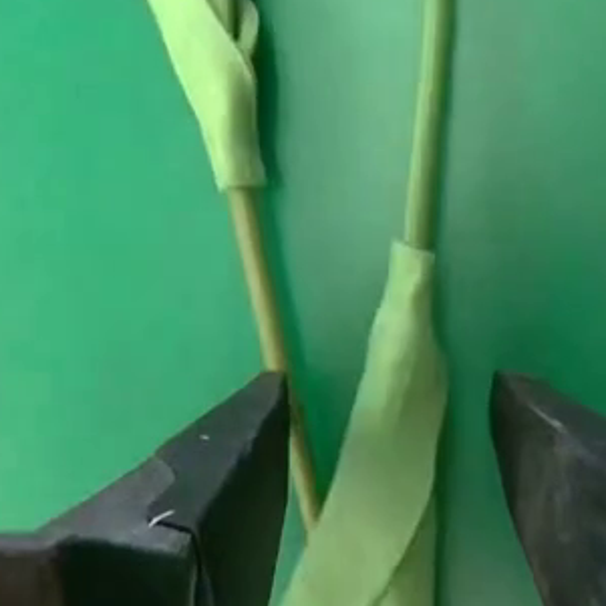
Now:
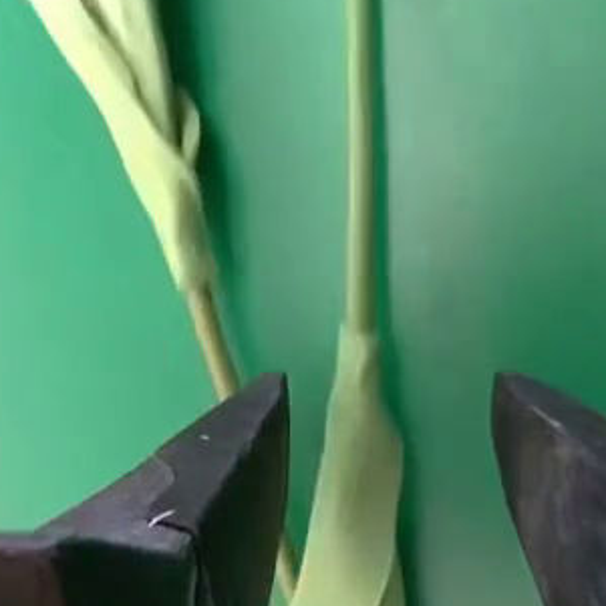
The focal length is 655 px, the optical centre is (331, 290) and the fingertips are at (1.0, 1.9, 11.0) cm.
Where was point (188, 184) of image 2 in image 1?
[243, 73]
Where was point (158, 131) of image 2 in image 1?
[215, 14]
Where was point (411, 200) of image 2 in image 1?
[475, 115]
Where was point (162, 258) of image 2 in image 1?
[203, 154]
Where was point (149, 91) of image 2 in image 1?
out of view
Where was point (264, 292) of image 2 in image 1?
[309, 209]
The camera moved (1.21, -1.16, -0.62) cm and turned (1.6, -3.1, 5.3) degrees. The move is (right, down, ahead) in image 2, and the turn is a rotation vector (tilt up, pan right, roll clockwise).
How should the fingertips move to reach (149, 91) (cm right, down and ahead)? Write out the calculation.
In image 1: out of view, so can't triangulate
Estimated depth ≈ 12.1 cm
Right of the camera = (x - centre x) × depth / focal length = (149 - 331) × 12.1 / 655 = -3.4 cm
Down from the camera = (y - centre y) × depth / focal length = (91 - 290) × 12.1 / 655 = -3.7 cm
Offset = (right, down, depth) - fingertips = (-3.4, -3.7, 12.1) - (1.0, 1.9, 11.0) = (-4.4, -5.6, 1.1) cm
Between the fingers? no
